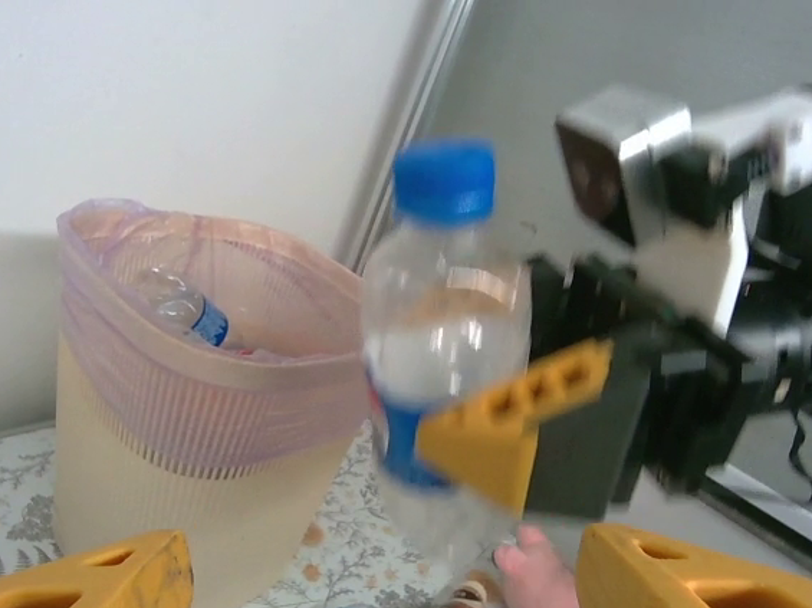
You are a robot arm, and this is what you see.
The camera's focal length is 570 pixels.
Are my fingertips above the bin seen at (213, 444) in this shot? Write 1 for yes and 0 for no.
0
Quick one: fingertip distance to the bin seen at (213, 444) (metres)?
0.297
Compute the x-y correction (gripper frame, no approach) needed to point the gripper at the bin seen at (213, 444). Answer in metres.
0.108 to the left, 0.146 down
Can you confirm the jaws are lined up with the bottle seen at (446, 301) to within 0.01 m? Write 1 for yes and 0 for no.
0
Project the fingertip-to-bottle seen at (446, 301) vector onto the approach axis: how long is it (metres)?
0.091
